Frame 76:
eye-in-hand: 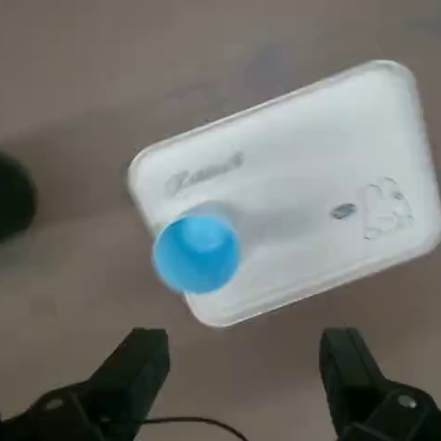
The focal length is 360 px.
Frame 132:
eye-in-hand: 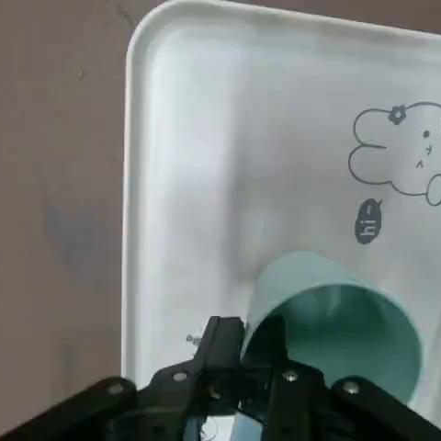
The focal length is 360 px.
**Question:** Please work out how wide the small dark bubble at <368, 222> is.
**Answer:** 0.015 m.

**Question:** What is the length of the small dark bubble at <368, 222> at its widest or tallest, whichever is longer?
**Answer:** 0.027 m.

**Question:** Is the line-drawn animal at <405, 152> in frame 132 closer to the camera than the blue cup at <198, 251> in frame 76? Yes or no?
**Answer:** Yes.

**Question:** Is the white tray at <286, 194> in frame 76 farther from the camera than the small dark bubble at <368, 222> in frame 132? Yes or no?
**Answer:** Yes.

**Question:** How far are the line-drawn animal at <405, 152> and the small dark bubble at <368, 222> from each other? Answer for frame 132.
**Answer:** 0.046 m.

